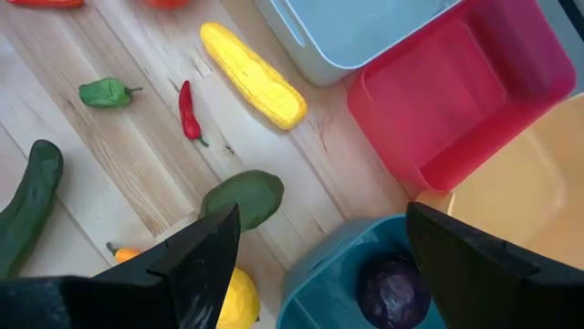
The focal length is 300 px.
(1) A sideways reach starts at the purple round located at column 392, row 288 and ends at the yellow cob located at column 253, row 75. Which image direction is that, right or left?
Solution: left
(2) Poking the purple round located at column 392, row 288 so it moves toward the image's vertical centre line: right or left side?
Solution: right
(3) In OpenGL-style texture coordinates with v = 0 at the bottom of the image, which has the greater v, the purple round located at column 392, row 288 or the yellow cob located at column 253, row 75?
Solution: the yellow cob
